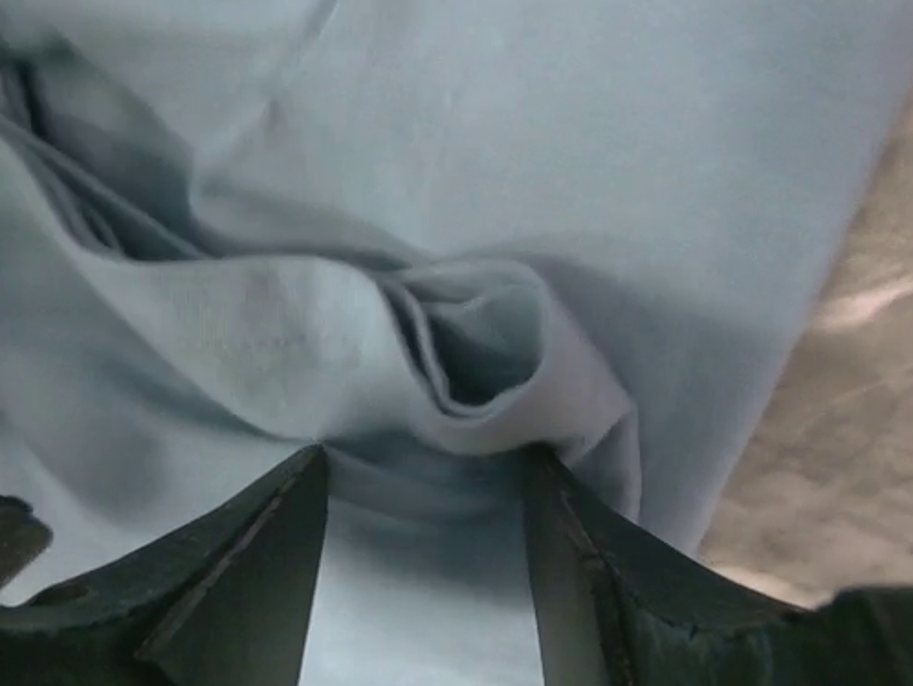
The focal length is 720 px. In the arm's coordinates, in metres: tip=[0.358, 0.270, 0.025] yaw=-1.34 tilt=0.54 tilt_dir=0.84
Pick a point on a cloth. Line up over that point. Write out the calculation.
Cloth: pixel (404, 202)
Going straight down, the gripper lands at: (423, 463)
Offset right in the picture ≈ -0.003 m
Offset up in the picture ≈ 0.053 m
Picture right, in the arm's axes = (cos(yaw), sin(yaw)) = (cos(-1.34), sin(-1.34)) = (0.229, -0.973)
Picture up, in the arm's axes = (-sin(yaw), cos(yaw)) = (0.973, 0.229)
Move = offset right × picture right + offset up × picture up = -0.003 × (0.229, -0.973) + 0.053 × (0.973, 0.229) = (0.051, 0.015) m
Target = tip + move = (0.358, 0.270) + (0.051, 0.015) = (0.409, 0.285) m
Distance to move = √(0.051² + 0.015²) = 0.053 m
Lined up before moving (within 0.02 m)? 0.053 ≥ 0.02, so no
